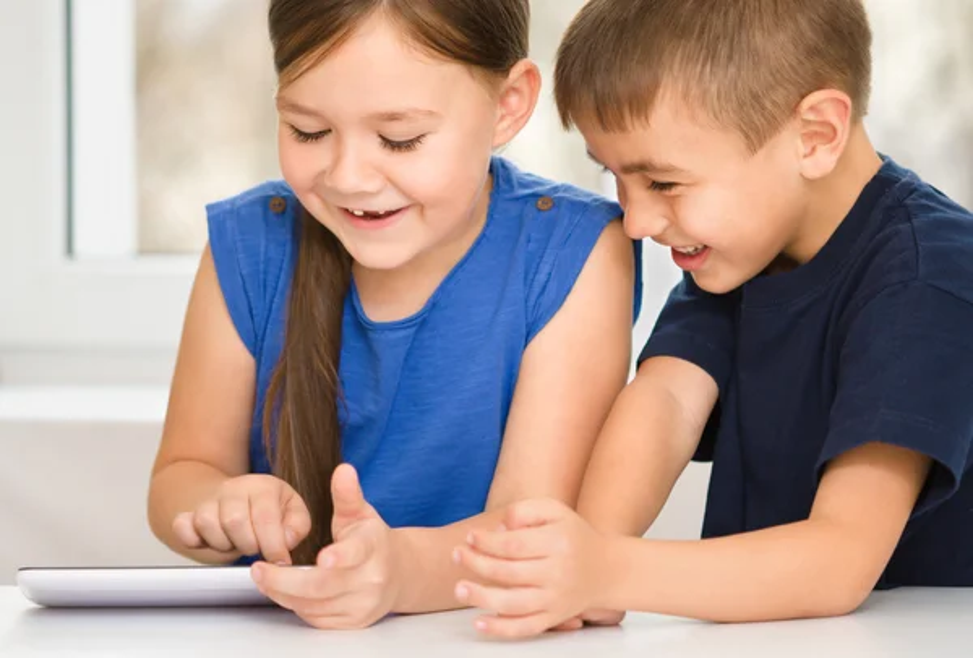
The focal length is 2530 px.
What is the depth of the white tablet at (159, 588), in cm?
148.7
